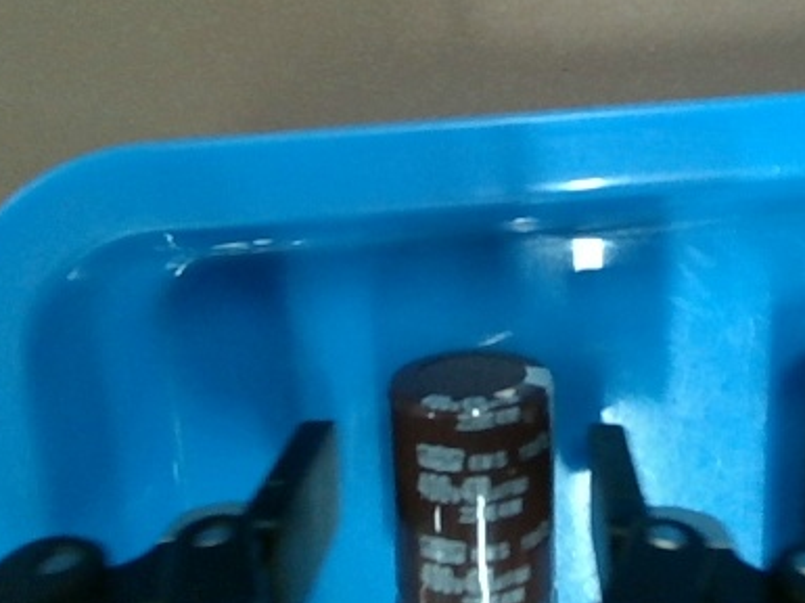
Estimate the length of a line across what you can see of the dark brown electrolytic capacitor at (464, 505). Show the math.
Physical span ≈ 2.7 cm
Opposite edges: (399, 507), (553, 503)
Span in pixels = √((553 - 399)² + (507 - 503)²) = 154 px
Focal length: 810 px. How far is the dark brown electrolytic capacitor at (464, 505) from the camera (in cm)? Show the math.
Depth = focal length × physical span / span in pixels = 810 × 2.7 / 154 = 14.2 cm
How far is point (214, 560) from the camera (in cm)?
11.0
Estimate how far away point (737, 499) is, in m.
0.168
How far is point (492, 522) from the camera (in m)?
0.133
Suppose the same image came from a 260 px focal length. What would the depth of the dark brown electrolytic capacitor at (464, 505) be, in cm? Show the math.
Depth = focal length × physical span / span in pixels = 260 × 2.7 / 154 = 4.6 cm
